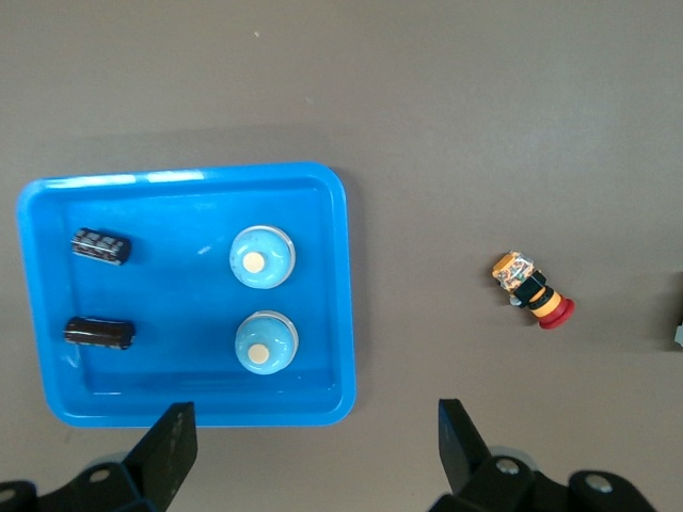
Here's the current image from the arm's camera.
To narrow the gap between the capacitor at column 99, row 332 and the bell at column 263, row 258 by nudging only the bell at column 263, row 258, which side of the bell at column 263, row 258 do you touch, left or right, in the camera's view?
(A) left
(B) right
(B)
Would pushing the bell at column 263, row 258 to the right, as seen from the camera, move it toward the capacitor at column 99, row 332?
(A) yes
(B) no
(B)
